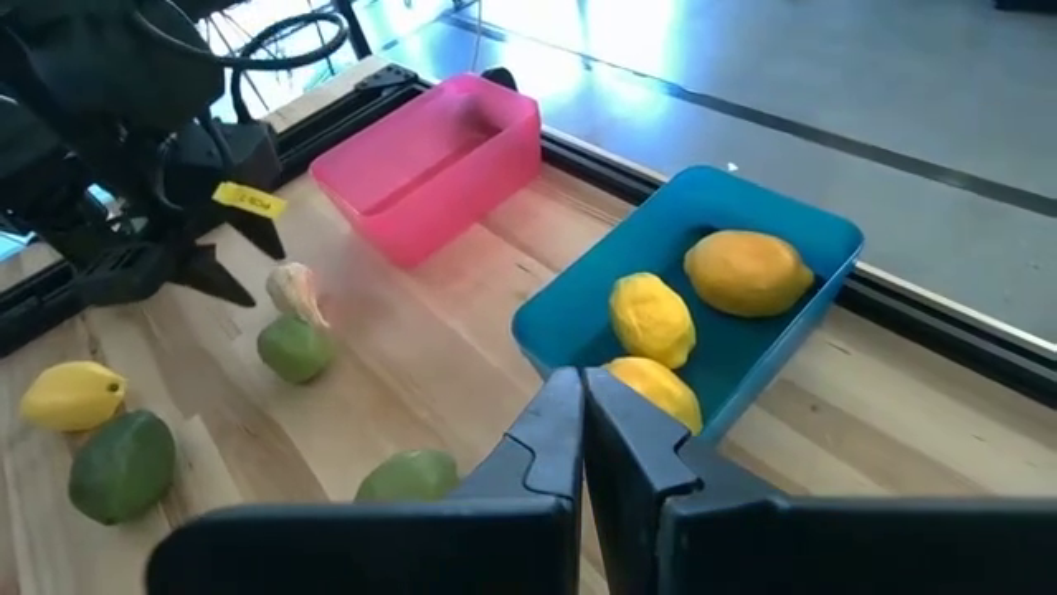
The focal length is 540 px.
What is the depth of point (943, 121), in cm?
175.0
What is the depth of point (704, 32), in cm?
248.0
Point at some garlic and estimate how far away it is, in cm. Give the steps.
Location: (291, 280)
Edge pixels: (274, 305), (315, 293)
Size in pixels = sqrt((315 - 274)^2 + (305 - 293)^2) = 43 px
True size: about 3.3 cm
Depth = focal length * true size / size in pixels = 540 * 3.3 / 43 = 41.4 cm
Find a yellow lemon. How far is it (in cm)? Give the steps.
Location: (648, 306)
Edge pixels: (609, 302), (695, 333)
Size in pixels = sqrt((695 - 609)^2 + (333 - 302)^2) = 91 px
True size: about 5.5 cm
Depth = focal length * true size / size in pixels = 540 * 5.5 / 91 = 32.6 cm
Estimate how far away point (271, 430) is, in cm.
37.9
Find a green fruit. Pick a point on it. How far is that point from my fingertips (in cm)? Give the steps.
Where the fingertips would meet: at (590, 390), depth: about 10.9 cm
Green fruit: at (123, 470), depth: about 33.1 cm
Forward = object depth - fingertip depth = 33.1 - 10.9 = 22.2 cm
Right of the fingertips: about -27.1 cm
Down from the fingertips: about 8.9 cm
Straight-line distance = sqrt(forward^2 + right^2 + down^2) = sqrt(22.2^2 + (-27.1)^2 + 8.9^2) = 36.1 cm
